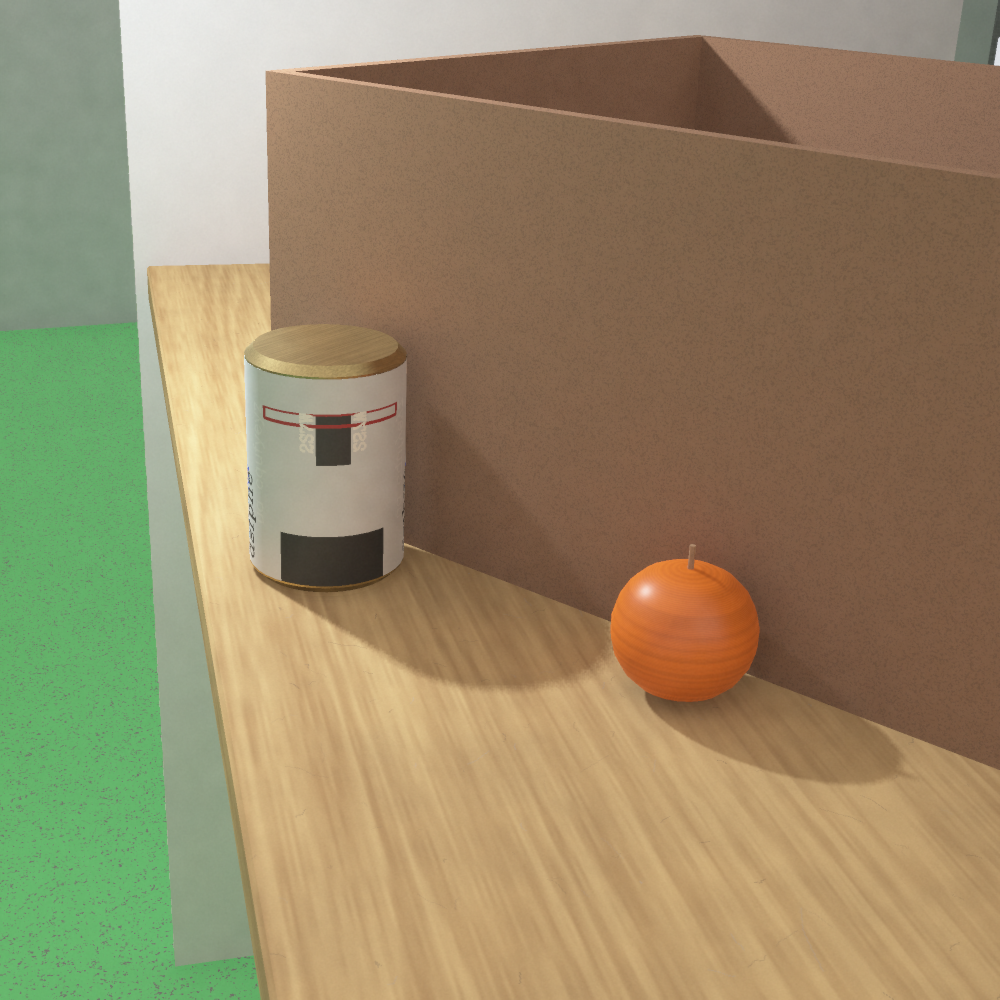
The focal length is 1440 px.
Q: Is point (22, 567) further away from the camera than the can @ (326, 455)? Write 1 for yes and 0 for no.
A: 1
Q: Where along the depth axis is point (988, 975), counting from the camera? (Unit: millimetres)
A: 447 mm
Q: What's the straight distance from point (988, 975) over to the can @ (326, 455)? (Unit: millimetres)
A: 343 mm
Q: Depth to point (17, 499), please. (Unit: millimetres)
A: 2626 mm
